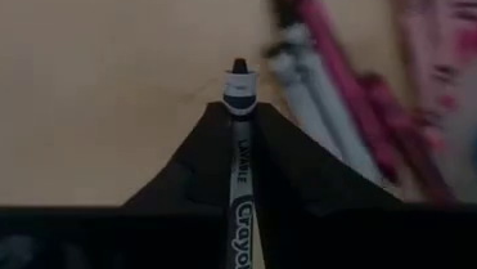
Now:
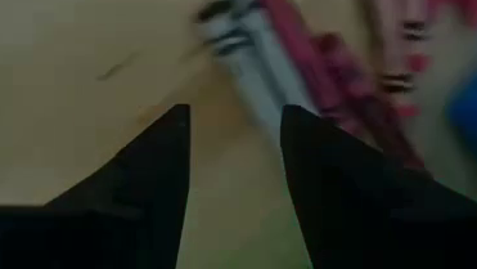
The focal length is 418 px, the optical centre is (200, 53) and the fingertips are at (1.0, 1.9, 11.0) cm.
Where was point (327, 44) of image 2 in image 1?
[370, 83]
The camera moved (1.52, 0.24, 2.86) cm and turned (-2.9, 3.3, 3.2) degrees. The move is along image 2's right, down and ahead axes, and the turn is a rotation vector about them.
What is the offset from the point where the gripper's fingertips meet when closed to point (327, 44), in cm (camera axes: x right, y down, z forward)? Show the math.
Match in image 1: (370, 83)
Lens distortion: small, but the shift is too small to rely on once the turn is undone
Depth by eye ≈ 13.0 cm
Right of the camera = (x - centre x) · depth / focal length = (327 - 200) · 13.0 / 418 = 3.9 cm
Down from the camera = (y - centre y) · depth / focal length = (44 - 53) · 13.0 / 418 = -0.3 cm
From the fingertips = (right, down, depth) - fingertips = (3.9, -0.3, 13.0) - (1.0, 1.9, 11.0) = (2.9, -2.2, 2.0) cm
Between the fingers? no
